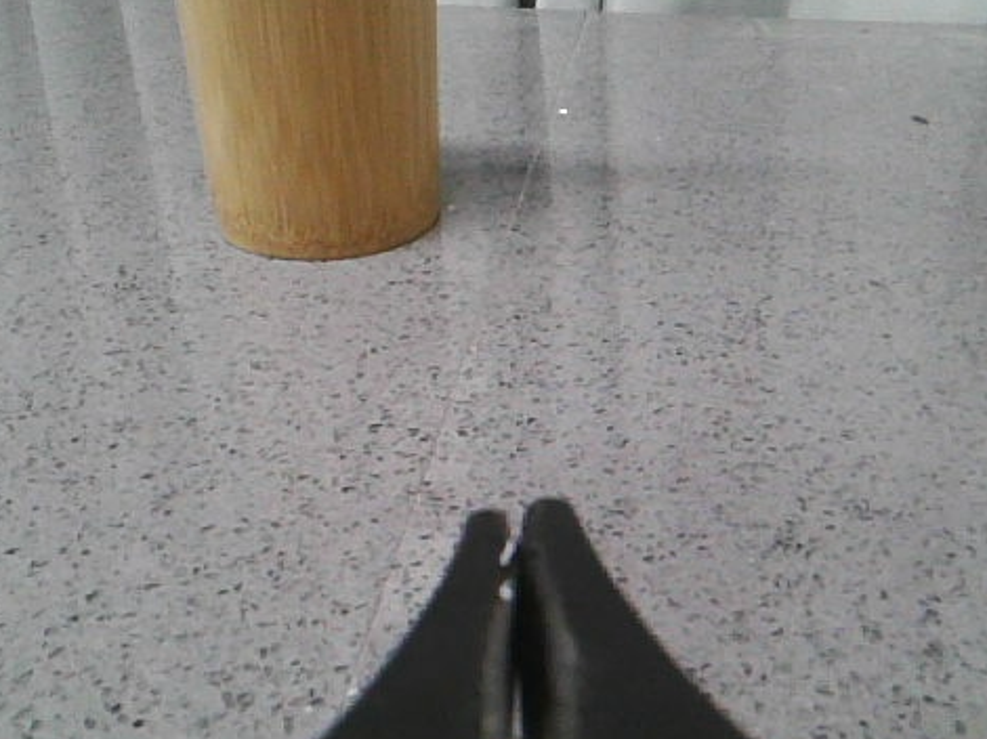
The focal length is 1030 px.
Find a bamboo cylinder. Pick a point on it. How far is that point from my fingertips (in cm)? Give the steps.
Where the fingertips would meet: at (542, 584), depth ≈ 11.7 cm
Bamboo cylinder: at (301, 32), depth ≈ 30.1 cm
Ahead = object depth − fingertip depth = 30.1 − 11.7 = 18.4 cm
Right of the fingertips ≈ -6.5 cm
Down from the fingertips ≈ -11.0 cm
Distance = √(ahead² + right² + down²) = √(18.4² + (-6.5)² + (-11.0)²) = 22.4 cm
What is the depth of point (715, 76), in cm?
52.7
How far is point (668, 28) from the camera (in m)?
0.610
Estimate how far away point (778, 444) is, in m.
0.253
